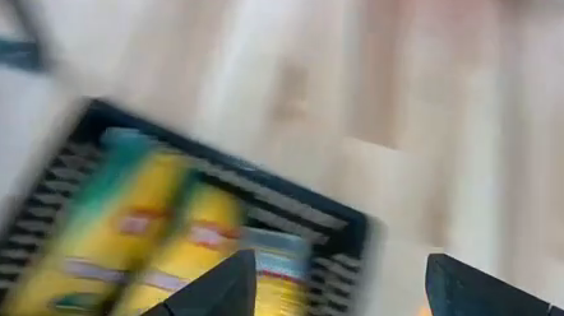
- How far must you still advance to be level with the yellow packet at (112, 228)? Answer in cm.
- 7.2 cm
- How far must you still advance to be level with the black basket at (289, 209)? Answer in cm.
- 10.2 cm
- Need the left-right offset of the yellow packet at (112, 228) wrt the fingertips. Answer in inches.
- left 3.8 in
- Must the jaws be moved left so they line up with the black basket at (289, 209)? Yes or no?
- yes
